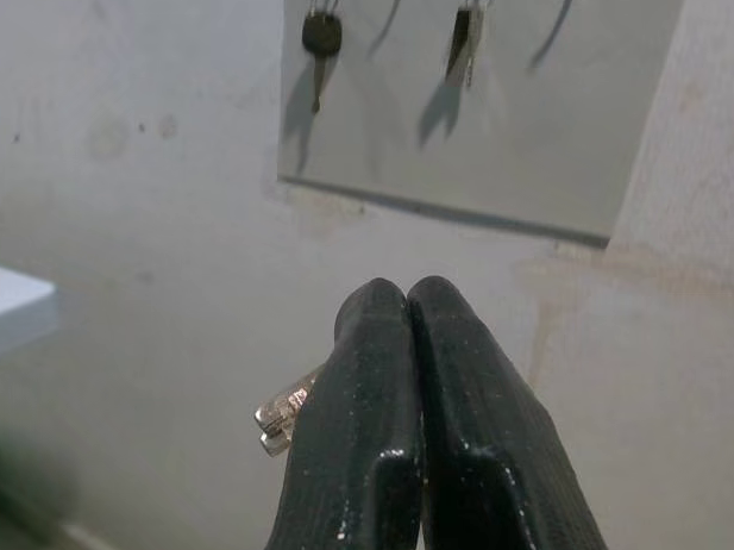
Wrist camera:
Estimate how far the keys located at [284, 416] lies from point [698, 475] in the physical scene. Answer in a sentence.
Point [698, 475] and the keys located at [284, 416] are 41.0cm apart.
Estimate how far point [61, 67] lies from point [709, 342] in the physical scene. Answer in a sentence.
Point [709, 342] and point [61, 67] are 67.7cm apart.
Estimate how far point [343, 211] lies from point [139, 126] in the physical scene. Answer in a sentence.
Point [139, 126] and point [343, 211] are 25.5cm apart.
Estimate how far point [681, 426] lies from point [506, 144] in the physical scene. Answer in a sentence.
Point [506, 144] and point [681, 426] are 25.2cm apart.
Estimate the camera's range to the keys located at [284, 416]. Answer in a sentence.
The distance from the camera to the keys located at [284, 416] is 9.4cm.
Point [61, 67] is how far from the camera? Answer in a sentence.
Point [61, 67] sits 53.5cm from the camera.
